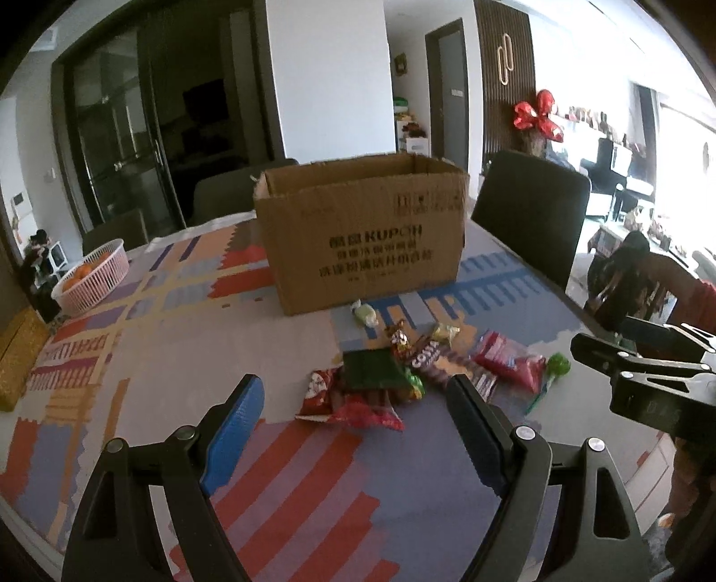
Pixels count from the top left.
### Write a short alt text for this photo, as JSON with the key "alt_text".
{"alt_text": "Black robot grippers in front of a table with a colorful patterned cover, a pile of wrapped snacks and a large brown carton."}

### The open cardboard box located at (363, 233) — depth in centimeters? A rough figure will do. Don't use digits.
twenty-eight centimetres

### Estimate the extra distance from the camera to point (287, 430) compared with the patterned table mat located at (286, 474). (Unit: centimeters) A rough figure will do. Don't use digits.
three centimetres

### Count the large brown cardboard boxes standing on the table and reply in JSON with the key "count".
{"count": 1}

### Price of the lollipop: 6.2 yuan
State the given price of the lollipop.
6.2 yuan

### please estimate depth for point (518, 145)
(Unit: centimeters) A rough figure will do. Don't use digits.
two hundred three centimetres

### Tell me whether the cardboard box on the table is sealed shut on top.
No, it's open.

